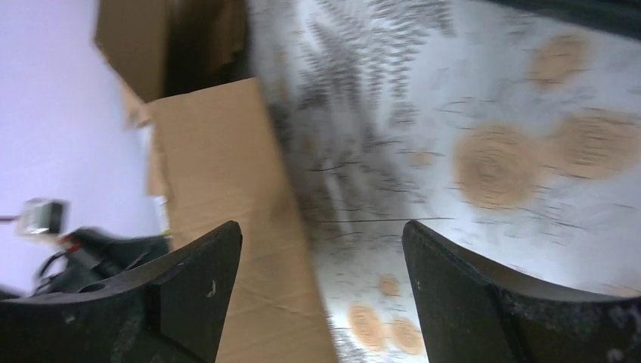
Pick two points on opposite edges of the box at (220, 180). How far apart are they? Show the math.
Real span ≈ 6.0 cm
Opposite edges: (167, 200), (280, 159)
Apparent span = √((280 − 167)² + (200 − 159)²) = 120 px
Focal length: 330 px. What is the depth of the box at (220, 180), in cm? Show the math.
Depth = focal length × real span / apparent span = 330 × 6.0 / 120 = 16.5 cm
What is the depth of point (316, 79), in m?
0.258
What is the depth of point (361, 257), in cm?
26.0
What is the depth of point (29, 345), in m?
0.047
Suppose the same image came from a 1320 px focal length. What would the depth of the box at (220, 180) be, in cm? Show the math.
Depth = focal length × real span / apparent span = 1320 × 6.0 / 120 = 66.0 cm
